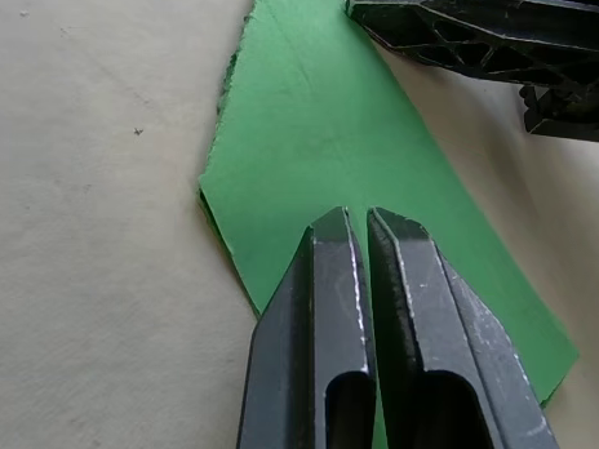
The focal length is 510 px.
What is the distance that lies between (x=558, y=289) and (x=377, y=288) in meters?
0.091

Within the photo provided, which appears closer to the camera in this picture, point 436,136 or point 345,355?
point 345,355

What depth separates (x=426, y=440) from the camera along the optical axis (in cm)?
6.4

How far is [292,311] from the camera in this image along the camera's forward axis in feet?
0.229

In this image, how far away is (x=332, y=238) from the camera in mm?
82

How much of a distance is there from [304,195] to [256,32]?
0.132ft

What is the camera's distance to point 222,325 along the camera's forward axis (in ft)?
0.304

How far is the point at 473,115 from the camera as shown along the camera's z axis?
0.515 ft

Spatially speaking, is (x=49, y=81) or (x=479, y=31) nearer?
(x=49, y=81)

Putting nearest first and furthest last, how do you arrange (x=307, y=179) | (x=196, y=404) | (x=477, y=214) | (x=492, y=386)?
(x=492, y=386)
(x=196, y=404)
(x=307, y=179)
(x=477, y=214)

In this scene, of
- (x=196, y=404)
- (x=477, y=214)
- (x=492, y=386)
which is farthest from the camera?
(x=477, y=214)

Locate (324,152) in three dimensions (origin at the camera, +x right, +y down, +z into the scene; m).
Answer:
(0.006, -0.016, 0.116)

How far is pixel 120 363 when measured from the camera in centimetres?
8.3

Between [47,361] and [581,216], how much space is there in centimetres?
16.4

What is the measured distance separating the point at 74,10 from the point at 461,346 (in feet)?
0.299

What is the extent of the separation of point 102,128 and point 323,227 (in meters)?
0.044

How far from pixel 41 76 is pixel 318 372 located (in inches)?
2.80

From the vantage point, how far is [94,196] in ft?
0.290

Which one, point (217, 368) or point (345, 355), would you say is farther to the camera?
point (217, 368)

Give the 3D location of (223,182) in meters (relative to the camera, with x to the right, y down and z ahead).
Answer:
(-0.015, -0.008, 0.101)

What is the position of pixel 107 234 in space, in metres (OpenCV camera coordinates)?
(-0.032, 0.002, 0.087)

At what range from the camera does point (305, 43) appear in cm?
12.3

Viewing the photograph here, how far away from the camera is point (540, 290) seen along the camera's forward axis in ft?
0.468
